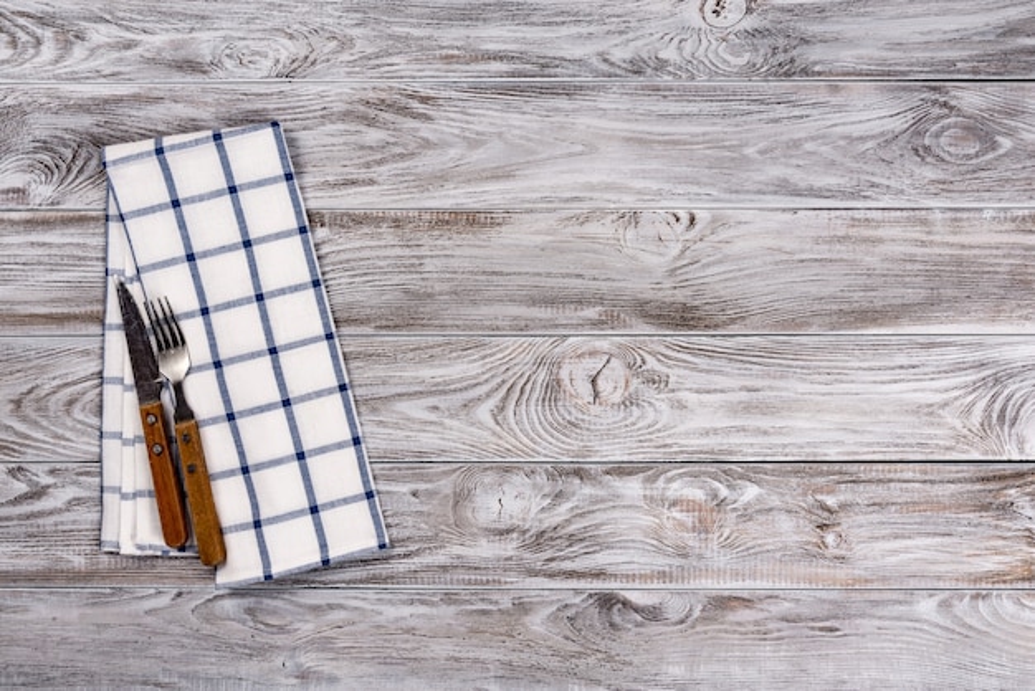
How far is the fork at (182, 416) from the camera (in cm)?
69.4
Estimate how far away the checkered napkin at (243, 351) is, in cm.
70.9
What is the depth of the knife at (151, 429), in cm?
69.0
